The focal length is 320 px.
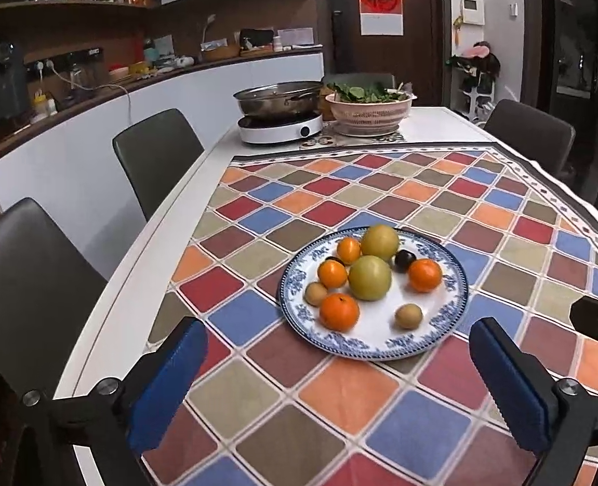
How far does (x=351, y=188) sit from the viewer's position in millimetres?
586

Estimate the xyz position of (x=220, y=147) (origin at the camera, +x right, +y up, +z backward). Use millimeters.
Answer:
(-240, 281, -908)

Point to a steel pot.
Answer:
[280,101]

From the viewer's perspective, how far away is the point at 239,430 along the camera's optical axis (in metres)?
0.243

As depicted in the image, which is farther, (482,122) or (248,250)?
(482,122)

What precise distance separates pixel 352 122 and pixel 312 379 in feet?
2.304

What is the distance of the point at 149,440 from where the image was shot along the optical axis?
70 millimetres

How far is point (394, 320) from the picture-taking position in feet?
1.046

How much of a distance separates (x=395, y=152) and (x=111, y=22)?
76.84 inches

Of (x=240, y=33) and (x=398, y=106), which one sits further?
(x=240, y=33)

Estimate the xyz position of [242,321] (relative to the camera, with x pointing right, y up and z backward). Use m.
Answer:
(-0.065, -0.088, -0.352)

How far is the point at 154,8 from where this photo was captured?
151.5 centimetres

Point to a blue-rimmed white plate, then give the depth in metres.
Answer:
(452, 292), 0.325 metres

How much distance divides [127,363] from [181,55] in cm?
228.2

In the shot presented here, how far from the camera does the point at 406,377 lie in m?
0.263

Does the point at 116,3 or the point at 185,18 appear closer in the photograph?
the point at 116,3

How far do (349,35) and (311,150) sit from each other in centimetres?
180.8

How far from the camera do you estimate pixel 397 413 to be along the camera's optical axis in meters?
0.236

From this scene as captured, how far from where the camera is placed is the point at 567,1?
1.218 m
